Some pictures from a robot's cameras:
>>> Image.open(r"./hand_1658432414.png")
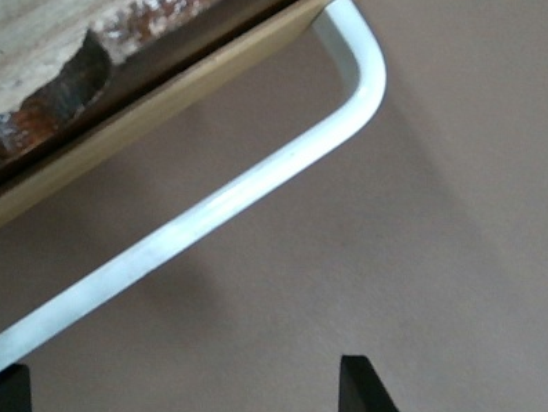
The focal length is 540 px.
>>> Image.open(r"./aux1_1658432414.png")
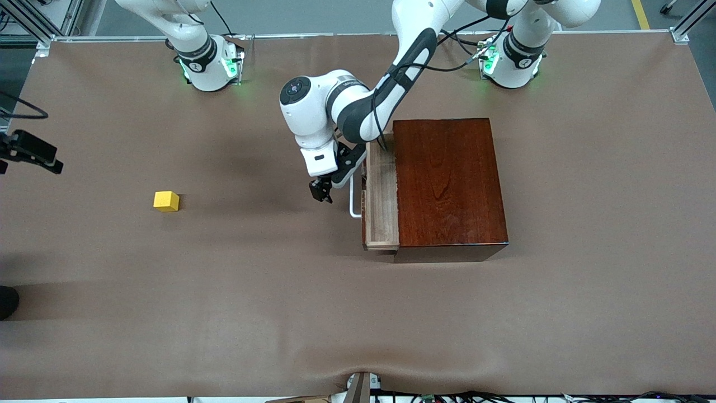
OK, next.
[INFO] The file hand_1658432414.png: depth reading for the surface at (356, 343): 285 millimetres
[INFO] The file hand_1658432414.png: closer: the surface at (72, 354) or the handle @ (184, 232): the handle @ (184, 232)
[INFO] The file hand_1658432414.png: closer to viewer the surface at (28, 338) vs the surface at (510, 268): the surface at (28, 338)
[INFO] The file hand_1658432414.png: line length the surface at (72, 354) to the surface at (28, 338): 153 millimetres
